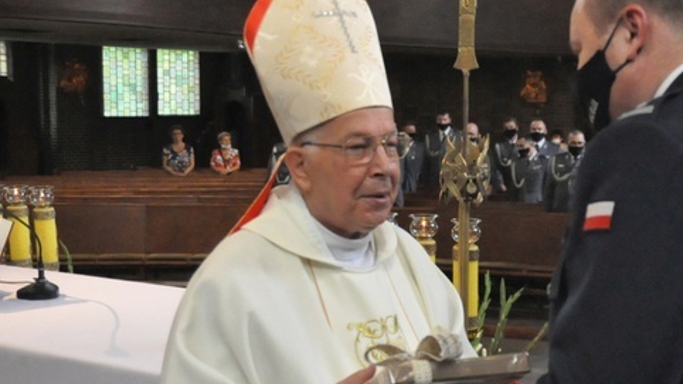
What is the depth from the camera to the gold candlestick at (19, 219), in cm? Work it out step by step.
Opposite edges: (15, 185), (21, 265)
Physical size across the view: about 33.7 cm
Size in the image = sqrt((21 - 15)^2 + (265 - 185)^2) = 80 px
Focal length: about 1060 px
Depth = focal length * physical size / size in the image = 1060 * 33.7 / 80 = 446.5 cm
